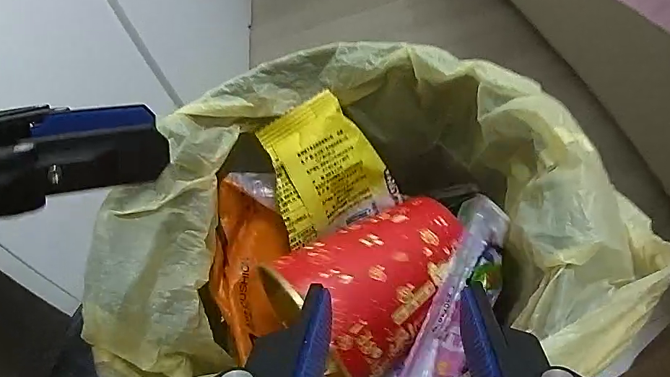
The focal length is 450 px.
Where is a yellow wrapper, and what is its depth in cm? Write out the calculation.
Pixel: (320, 162)
Edges: (275, 187), (368, 141)
Size in pixels = √((368 − 275)² + (187 − 141)²) = 104 px
Physical size ≈ 5.3 cm
Depth = focal length × physical size / size in pixels = 450 × 5.3 / 104 = 22.9 cm
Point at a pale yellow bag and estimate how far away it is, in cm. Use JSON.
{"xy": [595, 235], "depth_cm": 13.4}
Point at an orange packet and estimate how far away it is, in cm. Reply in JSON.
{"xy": [242, 271], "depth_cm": 21.3}
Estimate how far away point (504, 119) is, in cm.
17.9
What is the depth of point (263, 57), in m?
1.15
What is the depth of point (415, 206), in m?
0.20
